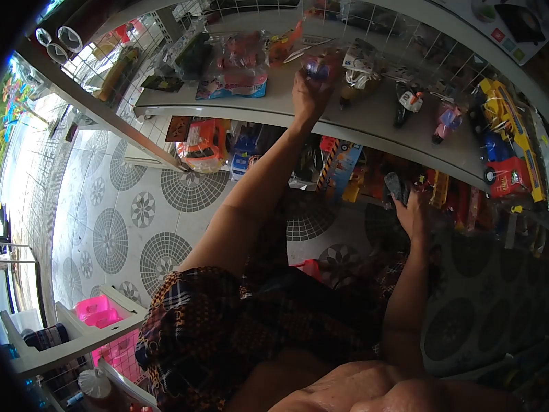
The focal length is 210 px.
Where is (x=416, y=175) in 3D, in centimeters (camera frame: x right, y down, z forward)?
(48.2, -10.8, 60.4)

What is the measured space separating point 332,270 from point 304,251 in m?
0.137

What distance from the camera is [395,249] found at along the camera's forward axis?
2.324 feet

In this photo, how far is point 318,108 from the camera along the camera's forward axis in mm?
369

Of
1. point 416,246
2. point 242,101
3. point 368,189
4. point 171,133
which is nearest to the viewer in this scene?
point 416,246

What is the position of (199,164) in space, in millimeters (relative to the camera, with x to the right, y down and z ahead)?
(-266, -144, 703)

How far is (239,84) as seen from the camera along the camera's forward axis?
0.450 meters

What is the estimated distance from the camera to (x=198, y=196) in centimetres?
91.0

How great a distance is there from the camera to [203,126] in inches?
23.93

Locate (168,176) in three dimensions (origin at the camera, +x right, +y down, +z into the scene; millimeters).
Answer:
(-524, -143, 943)

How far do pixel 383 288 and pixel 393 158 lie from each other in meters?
0.466

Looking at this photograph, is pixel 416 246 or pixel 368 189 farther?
pixel 368 189

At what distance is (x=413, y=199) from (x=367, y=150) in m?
0.422

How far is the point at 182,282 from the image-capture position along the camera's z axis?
18.7 centimetres

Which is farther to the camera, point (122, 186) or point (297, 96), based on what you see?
point (122, 186)

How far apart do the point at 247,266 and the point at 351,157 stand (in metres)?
0.399

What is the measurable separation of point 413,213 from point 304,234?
55.1cm

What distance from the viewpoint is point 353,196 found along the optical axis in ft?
2.327

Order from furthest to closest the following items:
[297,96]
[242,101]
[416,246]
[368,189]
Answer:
[368,189], [242,101], [297,96], [416,246]

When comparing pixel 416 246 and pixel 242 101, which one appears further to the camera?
pixel 242 101

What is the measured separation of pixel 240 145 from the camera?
0.672 meters

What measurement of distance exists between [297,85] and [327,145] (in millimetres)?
250

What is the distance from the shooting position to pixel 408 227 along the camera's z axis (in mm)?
321
